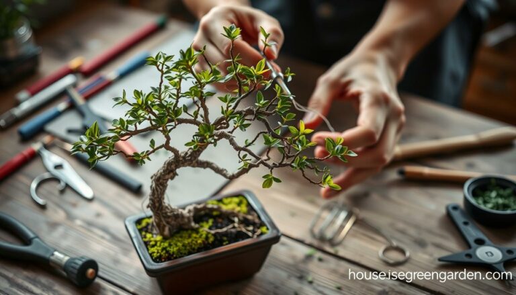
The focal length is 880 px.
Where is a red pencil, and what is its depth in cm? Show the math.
Position in the image: (121, 47)
Opposite edges: (80, 72), (166, 18)
Span in the image = √((166 − 80)² + (72 − 18)²) = 102 px
Actual span ≈ 13.0 cm
Distance from the camera = focal length × actual span / span in the image = 880 × 13.0 / 102 = 112.2 cm
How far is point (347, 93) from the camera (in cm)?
95.0
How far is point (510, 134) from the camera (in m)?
0.984
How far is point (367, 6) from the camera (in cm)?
116.7
